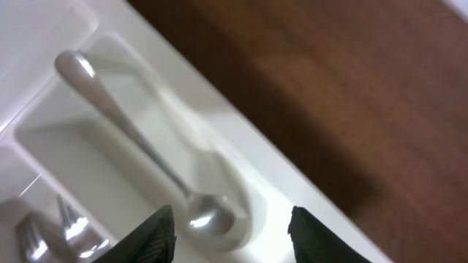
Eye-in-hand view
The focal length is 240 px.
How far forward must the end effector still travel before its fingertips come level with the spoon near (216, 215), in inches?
3.1 inches
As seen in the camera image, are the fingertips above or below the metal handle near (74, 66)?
below
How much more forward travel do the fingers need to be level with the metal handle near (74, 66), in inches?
3.6 inches
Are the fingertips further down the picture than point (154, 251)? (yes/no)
no
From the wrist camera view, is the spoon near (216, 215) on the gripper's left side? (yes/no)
yes
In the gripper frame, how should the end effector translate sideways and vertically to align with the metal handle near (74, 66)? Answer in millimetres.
left 108 millimetres; up 44 millimetres
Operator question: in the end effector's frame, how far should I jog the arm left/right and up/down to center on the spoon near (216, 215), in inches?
left 0.5 inches; down 2.9 inches
